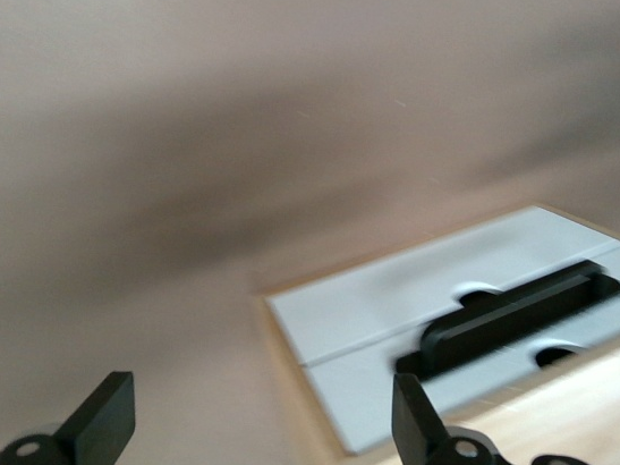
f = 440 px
Operator: Edge to edge, how wide is the handle near (515, 311) in cm? Answer in JSON.
Robot: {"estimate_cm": 3.7}
